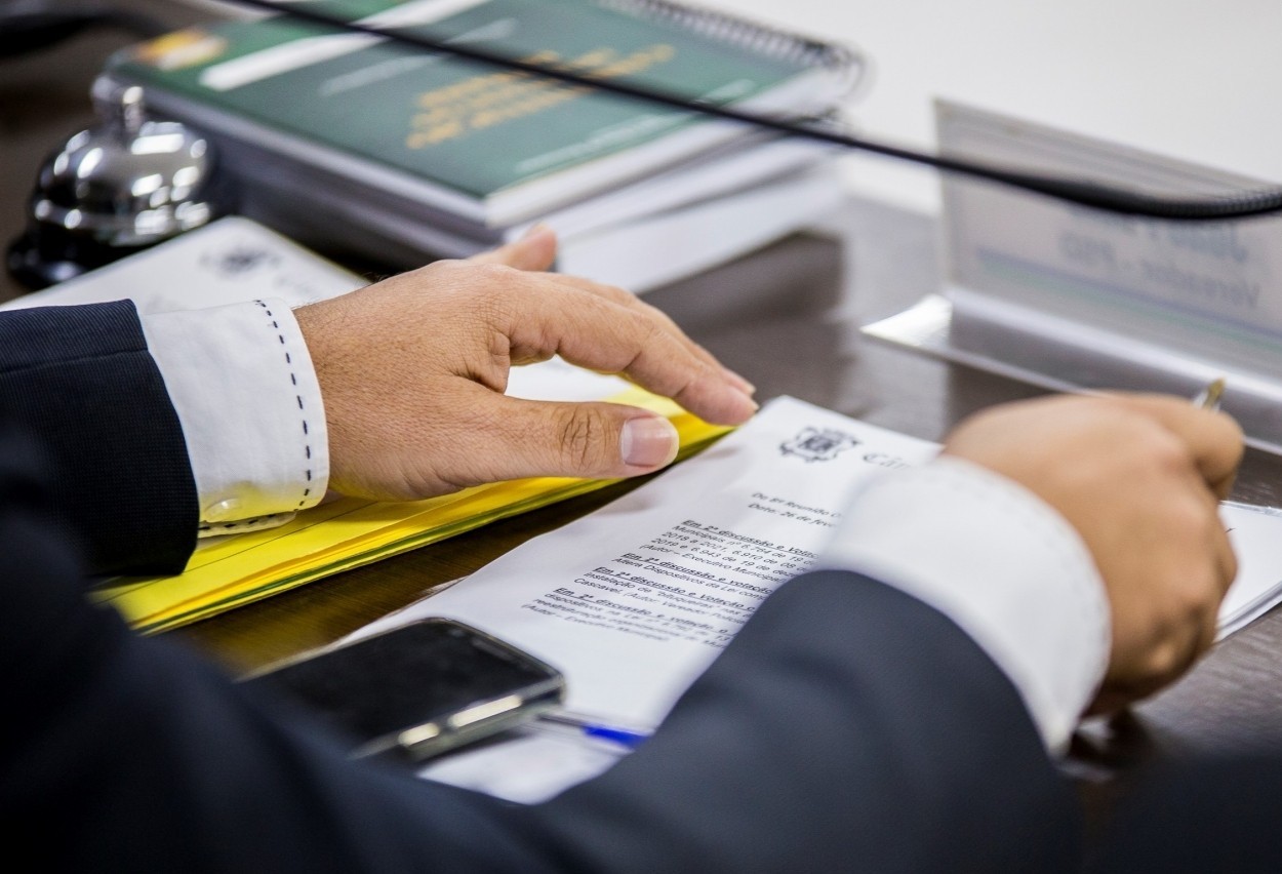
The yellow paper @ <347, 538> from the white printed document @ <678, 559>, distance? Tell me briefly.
Around 12.7 centimetres.
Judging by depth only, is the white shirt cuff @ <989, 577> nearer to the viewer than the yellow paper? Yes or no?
Yes.
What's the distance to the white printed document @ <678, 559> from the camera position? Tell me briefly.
About 76.9 centimetres.
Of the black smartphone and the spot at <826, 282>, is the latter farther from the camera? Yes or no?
Yes.
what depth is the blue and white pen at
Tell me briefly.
66.0 centimetres, roughly.
